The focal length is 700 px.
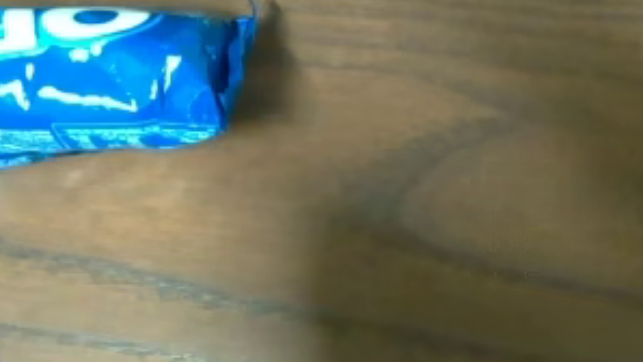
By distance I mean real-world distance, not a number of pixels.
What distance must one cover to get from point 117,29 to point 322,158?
0.072 m

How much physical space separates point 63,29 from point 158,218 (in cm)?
6.3

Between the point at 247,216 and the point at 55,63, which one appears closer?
the point at 55,63

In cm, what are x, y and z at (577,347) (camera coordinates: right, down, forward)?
(7.1, 4.6, 19.6)

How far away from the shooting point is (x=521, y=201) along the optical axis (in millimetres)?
209

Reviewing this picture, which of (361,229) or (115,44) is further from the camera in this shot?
(361,229)

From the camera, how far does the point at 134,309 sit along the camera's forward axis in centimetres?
20.6

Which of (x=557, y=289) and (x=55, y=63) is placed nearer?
(x=55, y=63)

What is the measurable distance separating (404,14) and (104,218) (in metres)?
0.116

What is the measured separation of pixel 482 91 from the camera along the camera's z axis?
0.723ft

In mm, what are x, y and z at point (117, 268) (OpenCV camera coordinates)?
(-60, 25, 210)

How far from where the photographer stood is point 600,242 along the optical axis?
20.4 centimetres

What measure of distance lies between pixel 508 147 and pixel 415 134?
0.029m

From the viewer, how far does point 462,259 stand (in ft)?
0.673

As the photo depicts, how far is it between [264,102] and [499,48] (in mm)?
78

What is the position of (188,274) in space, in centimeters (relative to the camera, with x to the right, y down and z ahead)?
(-3.9, 2.7, 20.8)

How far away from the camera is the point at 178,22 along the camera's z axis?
0.612 feet

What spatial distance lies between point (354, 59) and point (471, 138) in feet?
0.149

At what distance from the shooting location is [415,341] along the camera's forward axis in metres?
0.199

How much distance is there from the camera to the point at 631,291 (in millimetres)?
200

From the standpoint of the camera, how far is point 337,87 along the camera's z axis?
22.4 centimetres
